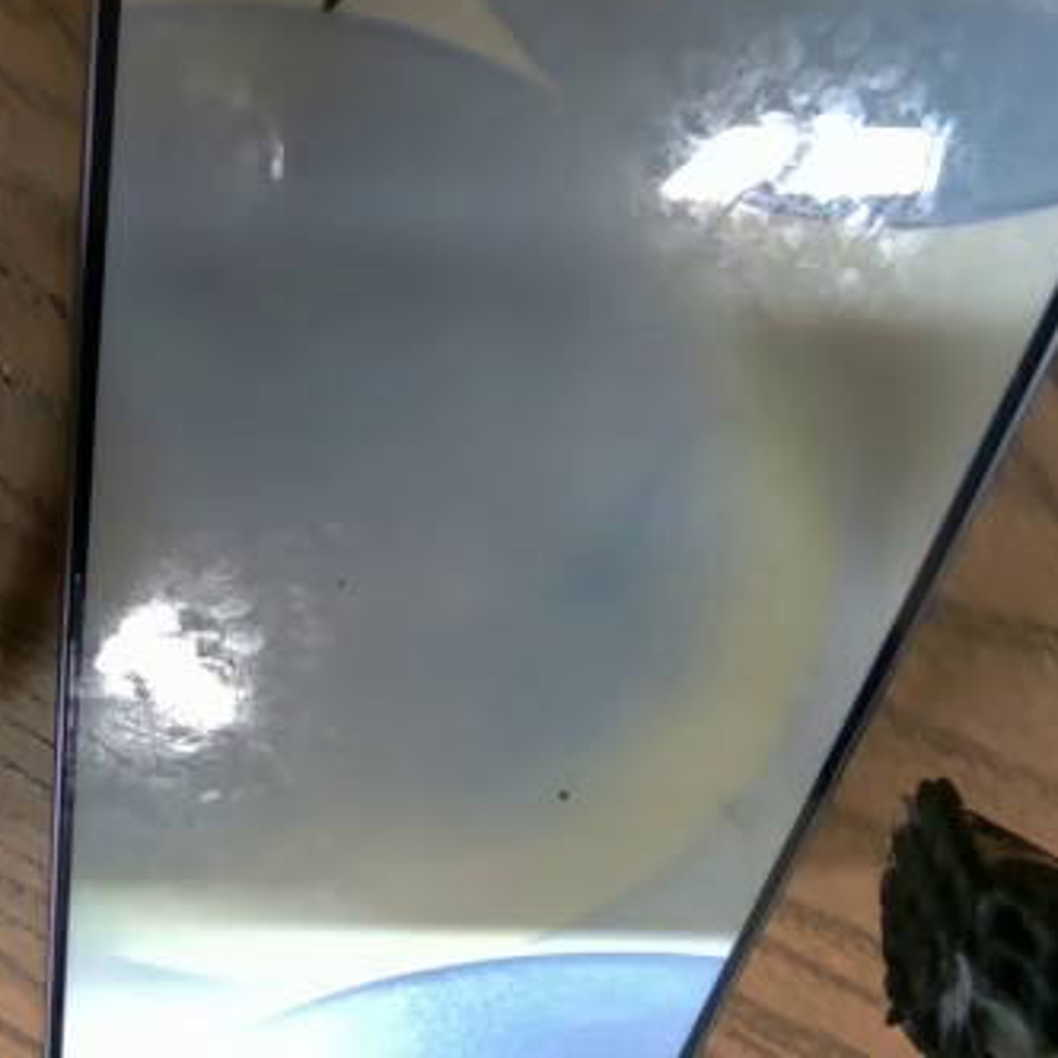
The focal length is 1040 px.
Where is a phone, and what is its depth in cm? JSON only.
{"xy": [607, 202], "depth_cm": 7.9}
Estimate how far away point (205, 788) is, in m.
0.103
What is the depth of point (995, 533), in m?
0.099
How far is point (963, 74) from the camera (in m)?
0.076
